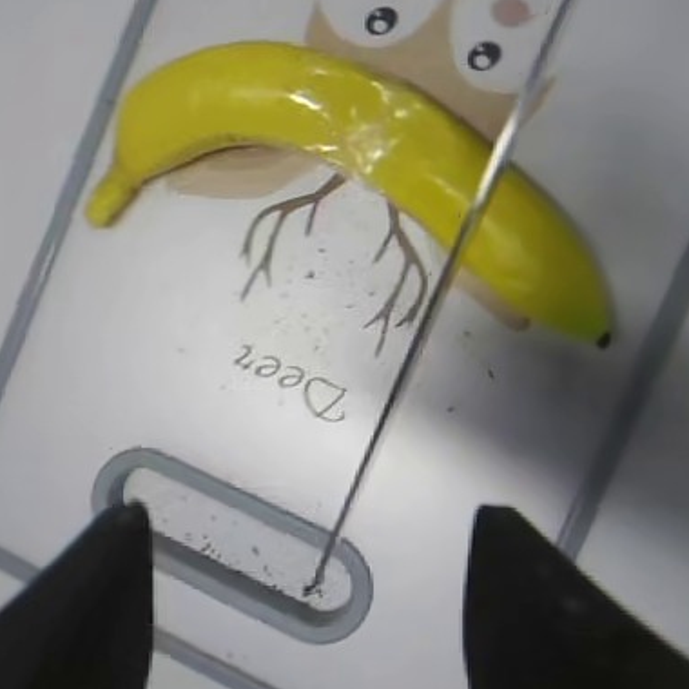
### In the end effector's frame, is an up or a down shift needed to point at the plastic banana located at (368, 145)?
Up.

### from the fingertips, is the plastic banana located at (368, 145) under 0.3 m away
Yep.

